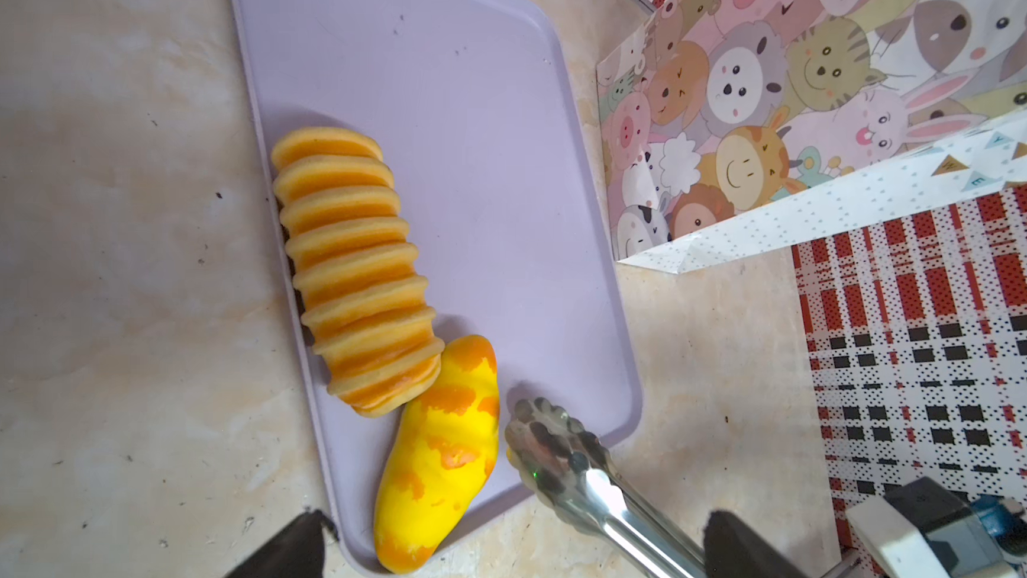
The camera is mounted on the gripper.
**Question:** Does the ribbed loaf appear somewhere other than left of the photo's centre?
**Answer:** No

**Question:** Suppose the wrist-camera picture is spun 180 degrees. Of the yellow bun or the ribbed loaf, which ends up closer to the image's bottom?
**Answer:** The ribbed loaf

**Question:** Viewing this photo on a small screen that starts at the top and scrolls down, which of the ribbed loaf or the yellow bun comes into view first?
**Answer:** The ribbed loaf

